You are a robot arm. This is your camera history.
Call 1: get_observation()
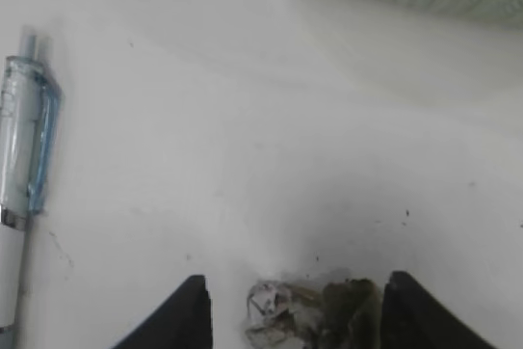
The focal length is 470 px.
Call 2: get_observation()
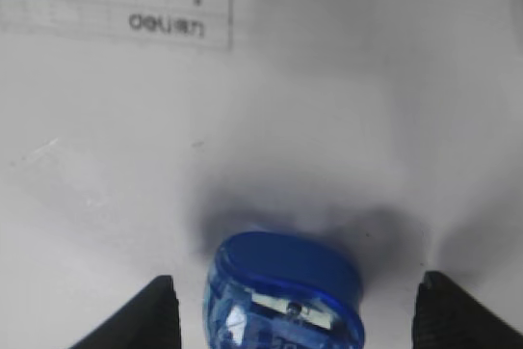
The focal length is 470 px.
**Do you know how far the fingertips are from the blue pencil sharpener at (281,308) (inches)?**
0.4 inches

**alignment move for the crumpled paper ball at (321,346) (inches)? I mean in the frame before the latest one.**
0.3 inches to the right, then 0.4 inches down

